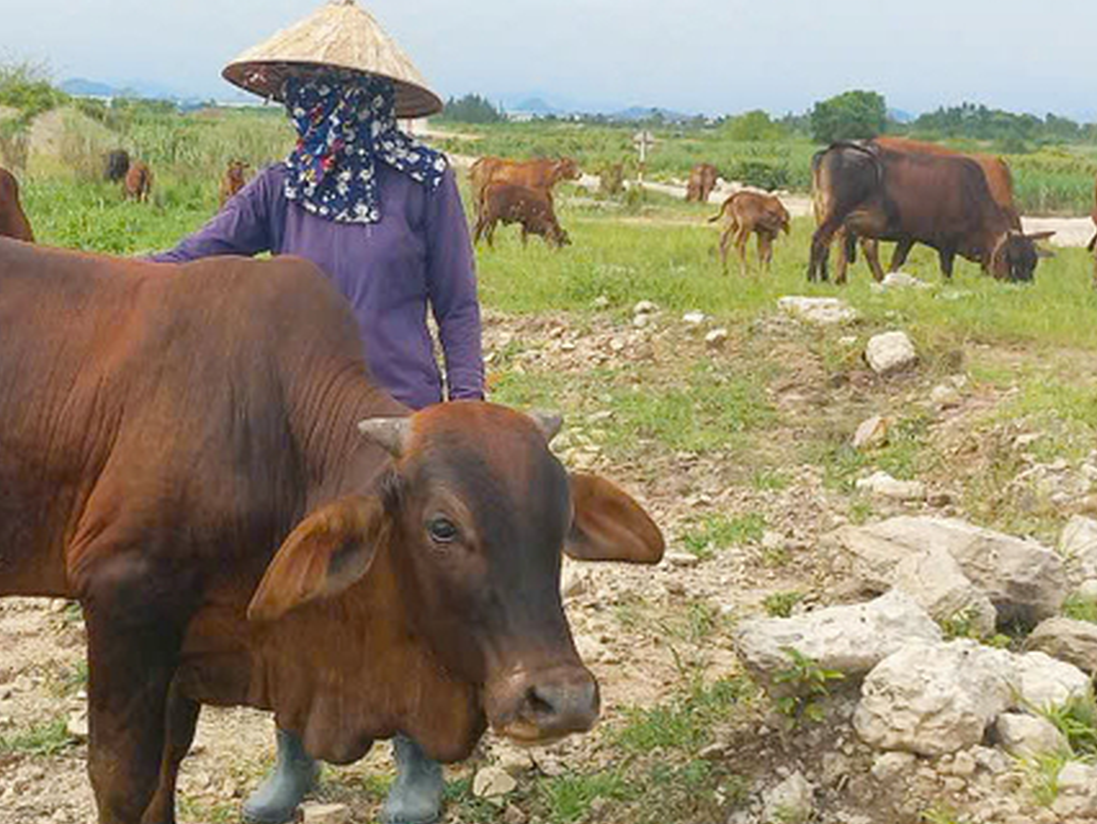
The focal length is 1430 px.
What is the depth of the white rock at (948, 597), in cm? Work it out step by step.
Endpoints: (897, 563), (995, 630)
True span ≈ 35.9 cm
Apparent span = √((995 − 897)² + (630 − 563)²) = 119 px
Distance from the camera = focal length × true span / apparent span = 1430 × 35.9 / 119 = 431.4 cm
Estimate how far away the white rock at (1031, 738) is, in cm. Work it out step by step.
Endpoints: (993, 737), (1066, 737)
True span ≈ 18.2 cm
Apparent span = 1066 − 993 = 73 px
Distance from the camera = focal length × true span / apparent span = 1430 × 18.2 / 73 = 356.5 cm
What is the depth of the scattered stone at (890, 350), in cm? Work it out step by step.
Endpoints: (863, 353), (917, 353)
True span ≈ 32.0 cm
Apparent span = 917 − 863 = 54 px
Distance from the camera = focal length × true span / apparent span = 1430 × 32.0 / 54 = 847.4 cm
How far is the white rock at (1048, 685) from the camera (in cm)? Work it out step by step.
Endpoints: (1013, 682), (1092, 682)
True span ≈ 21.3 cm
Apparent span = 1092 − 1013 = 79 px
Distance from the camera = focal length × true span / apparent span = 1430 × 21.3 / 79 = 385.6 cm
